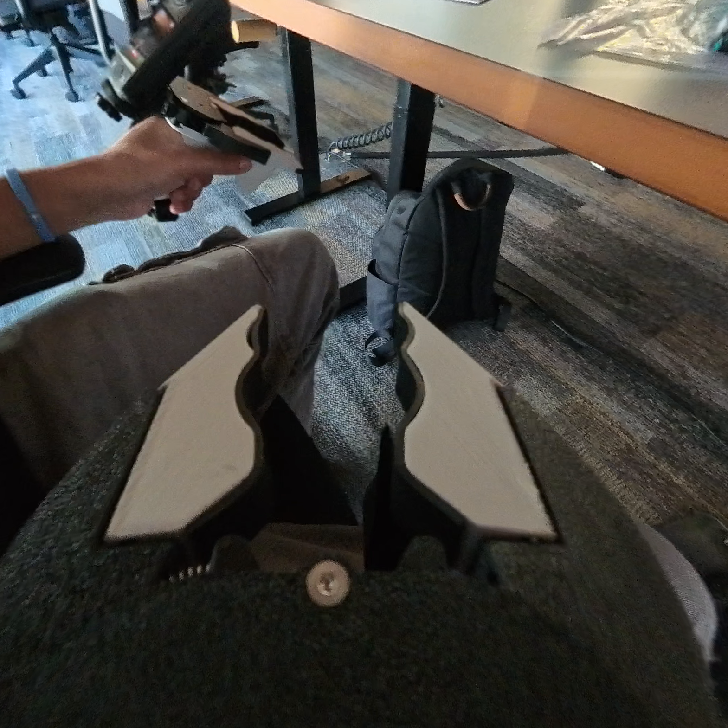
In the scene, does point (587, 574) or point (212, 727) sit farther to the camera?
point (587, 574)

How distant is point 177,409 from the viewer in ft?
0.27

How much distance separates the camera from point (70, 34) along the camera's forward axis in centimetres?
201.7

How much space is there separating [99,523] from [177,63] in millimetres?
355

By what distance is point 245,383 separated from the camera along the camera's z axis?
3.74 inches

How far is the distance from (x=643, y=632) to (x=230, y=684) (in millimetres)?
54

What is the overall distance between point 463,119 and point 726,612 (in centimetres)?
203.6

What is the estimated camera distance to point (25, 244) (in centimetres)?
31.3

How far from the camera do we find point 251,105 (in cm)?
198.0

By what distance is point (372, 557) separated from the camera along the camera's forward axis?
0.25 meters

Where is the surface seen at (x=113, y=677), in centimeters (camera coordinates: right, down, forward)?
(-2.9, 3.6, 4.3)

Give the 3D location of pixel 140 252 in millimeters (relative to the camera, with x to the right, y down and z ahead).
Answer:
(-821, -411, 1268)

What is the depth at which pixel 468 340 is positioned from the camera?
3.540ft

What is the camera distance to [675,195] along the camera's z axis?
209mm

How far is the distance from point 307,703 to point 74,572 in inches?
1.55

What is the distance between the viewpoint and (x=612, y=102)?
0.689ft

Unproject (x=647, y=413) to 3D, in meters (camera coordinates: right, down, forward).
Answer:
(0.666, 0.111, 0.967)
